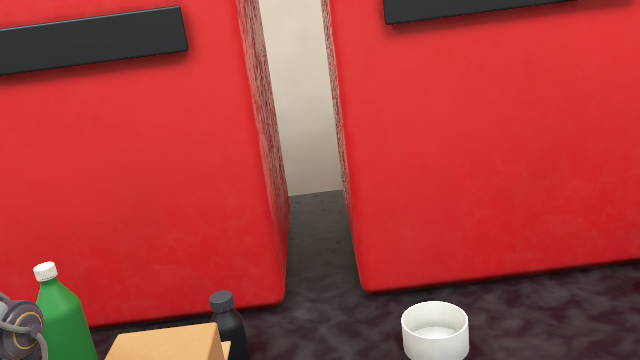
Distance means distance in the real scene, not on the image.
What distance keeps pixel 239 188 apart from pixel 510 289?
1.882ft

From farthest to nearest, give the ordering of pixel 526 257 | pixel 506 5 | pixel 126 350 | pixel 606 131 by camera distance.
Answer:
pixel 526 257 > pixel 606 131 > pixel 506 5 > pixel 126 350

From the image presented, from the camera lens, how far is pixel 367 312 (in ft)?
3.557

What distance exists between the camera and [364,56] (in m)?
0.968

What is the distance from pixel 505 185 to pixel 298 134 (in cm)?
223.8

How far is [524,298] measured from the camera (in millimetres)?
1062

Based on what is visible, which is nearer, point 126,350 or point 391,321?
point 126,350

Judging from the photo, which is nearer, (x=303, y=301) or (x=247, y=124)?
(x=247, y=124)

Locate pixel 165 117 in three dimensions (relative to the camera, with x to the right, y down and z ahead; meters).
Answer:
(-0.279, -0.113, 0.993)

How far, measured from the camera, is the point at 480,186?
41.46 inches

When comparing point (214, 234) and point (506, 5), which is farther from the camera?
point (214, 234)

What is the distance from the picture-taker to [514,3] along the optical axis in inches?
36.75

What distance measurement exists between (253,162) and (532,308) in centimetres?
59.0

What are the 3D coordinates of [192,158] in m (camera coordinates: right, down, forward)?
(-0.237, -0.040, 1.019)

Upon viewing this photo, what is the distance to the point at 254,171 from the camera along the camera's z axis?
3.390ft

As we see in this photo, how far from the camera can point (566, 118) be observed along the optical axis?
3.330 feet

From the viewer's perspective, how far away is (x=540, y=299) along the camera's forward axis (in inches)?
41.44

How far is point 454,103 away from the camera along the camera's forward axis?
3.281 feet

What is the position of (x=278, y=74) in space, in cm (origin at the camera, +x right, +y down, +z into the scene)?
(-23.5, -59.7, 310.7)

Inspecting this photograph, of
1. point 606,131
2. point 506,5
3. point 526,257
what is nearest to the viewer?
point 506,5

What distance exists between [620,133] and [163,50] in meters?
0.846

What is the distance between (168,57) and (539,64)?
657 millimetres

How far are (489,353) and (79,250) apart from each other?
784 millimetres
